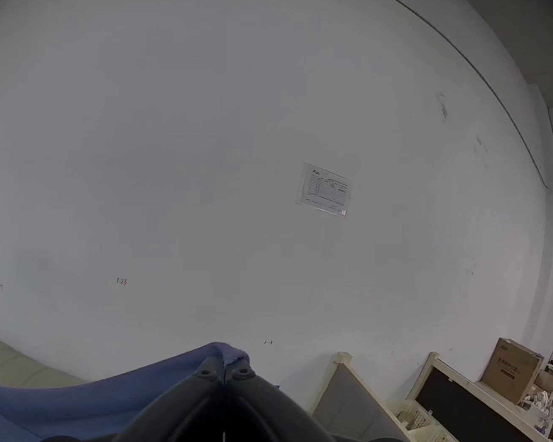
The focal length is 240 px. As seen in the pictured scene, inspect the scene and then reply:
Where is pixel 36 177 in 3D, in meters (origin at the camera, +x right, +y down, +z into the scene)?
(-0.930, -0.229, 0.613)

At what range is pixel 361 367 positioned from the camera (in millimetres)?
1031

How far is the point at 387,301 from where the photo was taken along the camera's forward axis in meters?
1.06

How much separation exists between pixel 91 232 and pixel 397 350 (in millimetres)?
1579

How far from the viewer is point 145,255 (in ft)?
2.46

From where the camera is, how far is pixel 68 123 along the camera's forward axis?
2.160 feet

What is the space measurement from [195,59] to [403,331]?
1.61m

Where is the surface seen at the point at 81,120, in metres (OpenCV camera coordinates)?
(-0.726, -0.439, 0.677)

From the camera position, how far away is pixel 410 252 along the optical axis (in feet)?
3.60

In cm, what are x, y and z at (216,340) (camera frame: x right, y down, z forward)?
(-22.0, 45.9, 82.2)

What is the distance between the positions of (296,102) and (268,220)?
49.9cm

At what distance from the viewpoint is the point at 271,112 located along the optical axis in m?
0.89

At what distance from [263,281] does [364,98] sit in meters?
0.94

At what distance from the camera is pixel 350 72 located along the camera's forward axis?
99.0 cm

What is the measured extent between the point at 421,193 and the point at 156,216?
1.23m

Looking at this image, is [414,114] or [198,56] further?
[414,114]

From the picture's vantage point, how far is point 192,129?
2.633ft

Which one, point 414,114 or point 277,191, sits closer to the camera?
point 277,191

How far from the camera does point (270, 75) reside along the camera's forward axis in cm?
88.5

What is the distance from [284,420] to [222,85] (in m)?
1.00

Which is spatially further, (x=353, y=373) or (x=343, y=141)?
(x=343, y=141)
